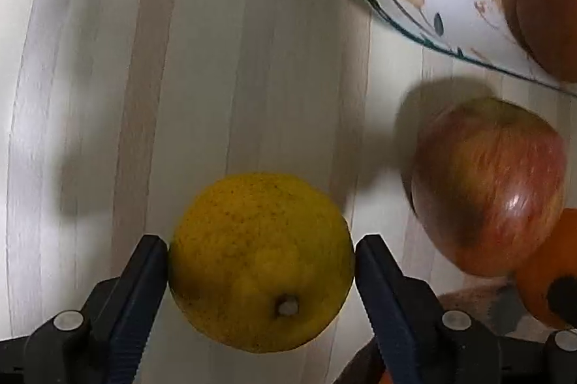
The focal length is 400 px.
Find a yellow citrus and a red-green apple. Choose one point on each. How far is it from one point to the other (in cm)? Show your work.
Yellow citrus: at (261, 270), depth ≈ 9.3 cm
Red-green apple: at (487, 184), depth ≈ 10.6 cm
Gap in the image plane ≈ 7.1 cm
Depth gap = 10.6 - 9.3 = 1.3 cm
Straight-line distance = sqrt(gap in the image plane^2 + depth gap^2) = sqrt(7.1^2 + 1.3^2) = 7.2 cm
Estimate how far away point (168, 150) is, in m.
0.144
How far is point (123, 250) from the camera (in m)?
0.140
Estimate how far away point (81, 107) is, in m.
0.138
